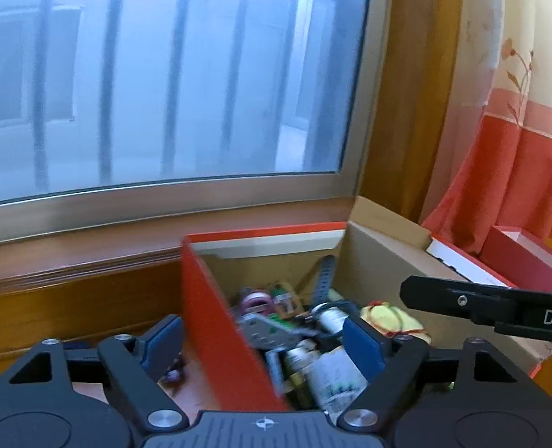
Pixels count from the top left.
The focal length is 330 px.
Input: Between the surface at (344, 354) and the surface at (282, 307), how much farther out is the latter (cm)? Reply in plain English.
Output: The surface at (282, 307) is more remote from the camera than the surface at (344, 354) by 14.7 cm.
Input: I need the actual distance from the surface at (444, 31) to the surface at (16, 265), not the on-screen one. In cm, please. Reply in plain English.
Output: A string stretched from the surface at (444, 31) to the surface at (16, 265) would measure 77.3 cm.
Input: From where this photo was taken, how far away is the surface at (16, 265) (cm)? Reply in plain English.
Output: The scene depth at the surface at (16, 265) is 29.3 cm.
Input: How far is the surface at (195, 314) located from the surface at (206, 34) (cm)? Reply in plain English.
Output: The surface at (195, 314) and the surface at (206, 34) are 44.8 cm apart.
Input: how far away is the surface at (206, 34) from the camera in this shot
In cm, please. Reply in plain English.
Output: The surface at (206, 34) has a depth from the camera of 49.6 cm.
